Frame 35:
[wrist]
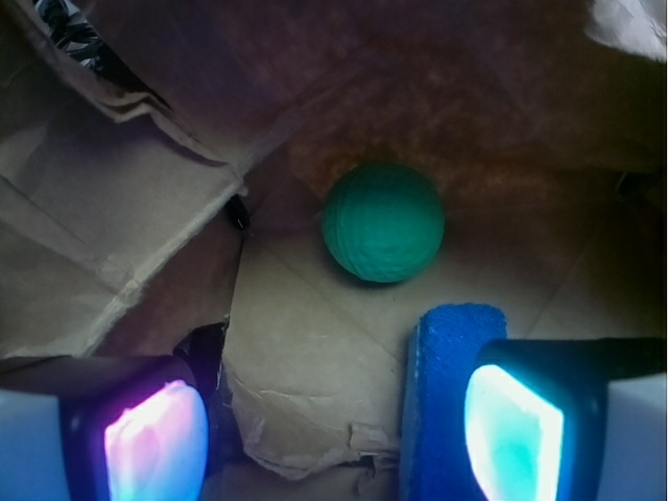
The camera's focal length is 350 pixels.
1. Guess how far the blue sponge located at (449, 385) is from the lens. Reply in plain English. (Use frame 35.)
Maybe 84 millimetres.
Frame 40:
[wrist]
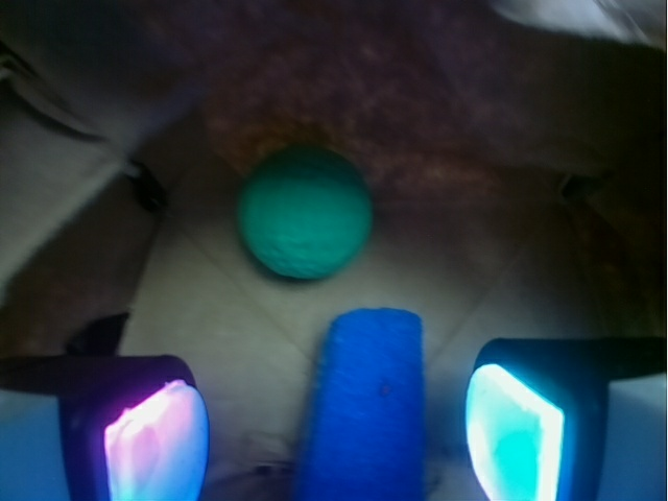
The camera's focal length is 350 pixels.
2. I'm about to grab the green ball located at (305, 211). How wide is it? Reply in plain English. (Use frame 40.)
Best guess: 39 millimetres.
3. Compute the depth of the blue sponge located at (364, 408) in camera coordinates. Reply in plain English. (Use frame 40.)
It's about 77 millimetres away.
